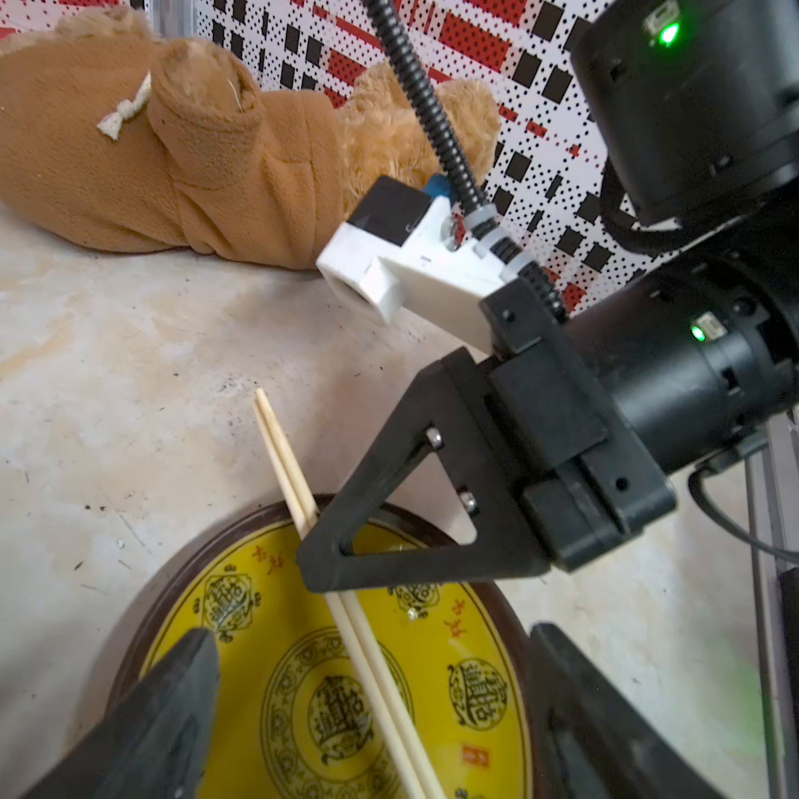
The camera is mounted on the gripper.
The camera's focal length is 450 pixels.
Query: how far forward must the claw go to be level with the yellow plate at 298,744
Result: 0.022 metres
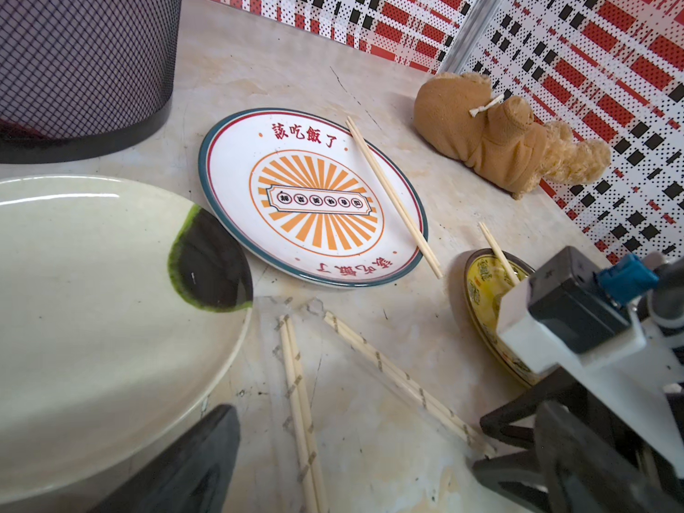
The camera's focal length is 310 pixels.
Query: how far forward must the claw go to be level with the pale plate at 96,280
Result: 0.077 metres
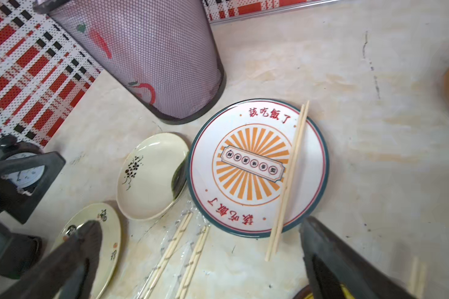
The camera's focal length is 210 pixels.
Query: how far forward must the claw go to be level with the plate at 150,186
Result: 0.216 metres
